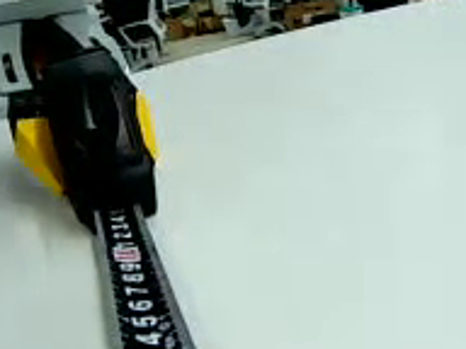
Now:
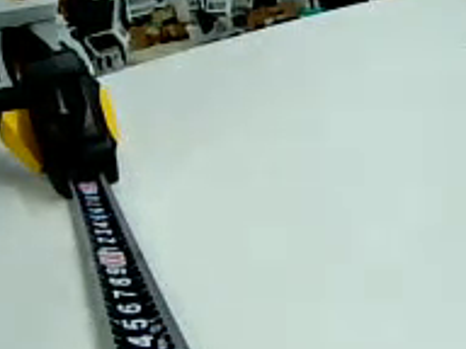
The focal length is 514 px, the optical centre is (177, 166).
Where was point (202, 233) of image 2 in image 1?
[261, 300]
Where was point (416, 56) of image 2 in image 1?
out of view
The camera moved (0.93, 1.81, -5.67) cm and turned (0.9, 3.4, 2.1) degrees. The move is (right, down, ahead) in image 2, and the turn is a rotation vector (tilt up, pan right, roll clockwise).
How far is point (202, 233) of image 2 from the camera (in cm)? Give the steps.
In image 1: (261, 300)
Lens distortion: too large to triangulate
Depth by eye ≈ 23.0 cm
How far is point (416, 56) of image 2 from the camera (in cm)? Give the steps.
In image 1: out of view, so can't triangulate
Depth by eye ≈ 44.2 cm
